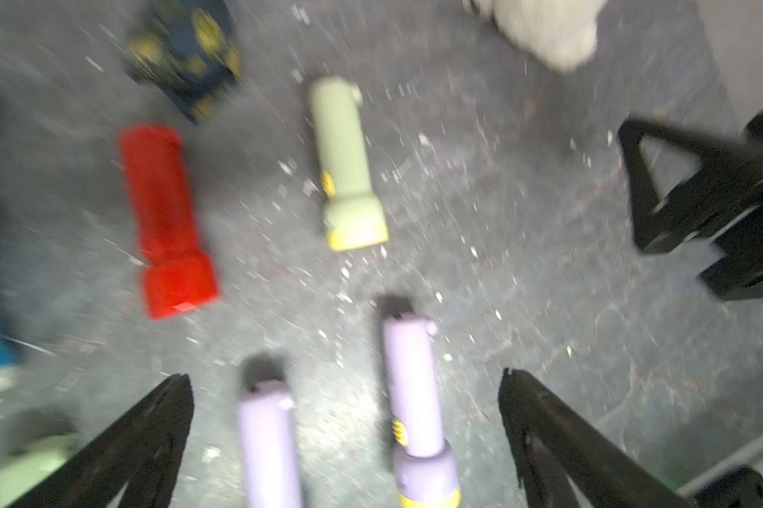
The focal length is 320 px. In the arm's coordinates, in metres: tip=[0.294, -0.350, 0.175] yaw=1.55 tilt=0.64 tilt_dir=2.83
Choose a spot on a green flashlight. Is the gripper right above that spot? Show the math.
Green flashlight: at (346, 160)
Going straight down, the gripper lands at: (304, 311)
Error right in the picture ≈ 0.026 m
Error up in the picture ≈ 0.103 m
Picture right, in the arm's axes = (cos(yaw), sin(yaw)) = (cos(1.55), sin(1.55)) = (0.021, 1.000)
Picture up, in the arm's axes = (-sin(yaw), cos(yaw)) = (-1.000, 0.021)
Move = error right × picture right + error up × picture up = 0.026 × (0.021, 1.000) + 0.103 × (-1.000, 0.021) = (-0.102, 0.028) m
Goal = tip + move = (0.294, -0.350) + (-0.102, 0.028) = (0.192, -0.322) m
Length of the move = √((-0.102)² + 0.028²) = 0.106 m
Lined up (within 0.02 m)? 0.106 ≥ 0.02, so no
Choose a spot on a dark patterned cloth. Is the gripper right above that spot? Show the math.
Dark patterned cloth: at (186, 37)
Going straight down, the gripper lands at: (304, 311)
Error right in the picture ≈ -0.085 m
Error up in the picture ≈ 0.177 m
Picture right, in the arm's axes = (cos(yaw), sin(yaw)) = (cos(1.55), sin(1.55)) = (0.021, 1.000)
Picture up, in the arm's axes = (-sin(yaw), cos(yaw)) = (-1.000, 0.021)
Move = error right × picture right + error up × picture up = -0.085 × (0.021, 1.000) + 0.177 × (-1.000, 0.021) = (-0.179, -0.081) m
Goal = tip + move = (0.294, -0.350) + (-0.179, -0.081) = (0.115, -0.431) m
Length of the move = √((-0.179)² + (-0.081)²) = 0.196 m
Lined up (within 0.02 m)? 0.196 ≥ 0.02, so no
